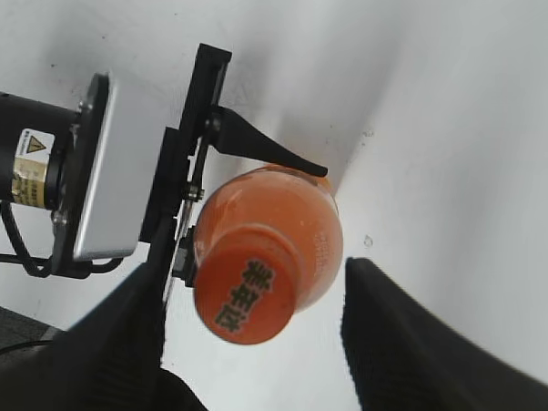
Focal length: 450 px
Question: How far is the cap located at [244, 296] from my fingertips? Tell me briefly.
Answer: Distance from the claw tips to the cap located at [244, 296] is estimated at 0.3 centimeters.

